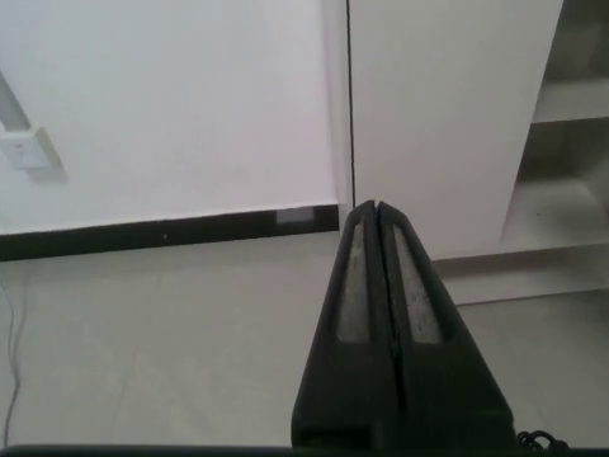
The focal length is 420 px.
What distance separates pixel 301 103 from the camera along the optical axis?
66.2 centimetres

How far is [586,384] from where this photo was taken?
558 mm

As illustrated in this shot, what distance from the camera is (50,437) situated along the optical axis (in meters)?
0.578

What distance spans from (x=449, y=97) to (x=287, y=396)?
447 millimetres

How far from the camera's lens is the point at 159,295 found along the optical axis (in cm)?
73.6

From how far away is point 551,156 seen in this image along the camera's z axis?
71.8 centimetres

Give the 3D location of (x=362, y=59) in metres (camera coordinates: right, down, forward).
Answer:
(0.057, -0.168, 0.404)

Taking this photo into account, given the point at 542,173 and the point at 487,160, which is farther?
the point at 542,173

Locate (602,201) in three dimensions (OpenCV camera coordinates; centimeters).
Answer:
(48.1, -4.5, 61.8)

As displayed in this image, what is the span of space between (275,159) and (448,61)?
37.0 centimetres

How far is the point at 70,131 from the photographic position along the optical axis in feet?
2.242

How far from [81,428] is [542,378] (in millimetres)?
658

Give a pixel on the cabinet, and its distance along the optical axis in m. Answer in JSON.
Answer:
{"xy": [458, 114], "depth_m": 0.448}

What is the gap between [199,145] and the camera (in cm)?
70.2

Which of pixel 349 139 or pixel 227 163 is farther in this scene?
pixel 227 163

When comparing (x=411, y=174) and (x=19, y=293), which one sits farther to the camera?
(x=19, y=293)

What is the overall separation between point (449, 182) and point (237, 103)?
0.356m

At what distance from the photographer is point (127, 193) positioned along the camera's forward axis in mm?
750
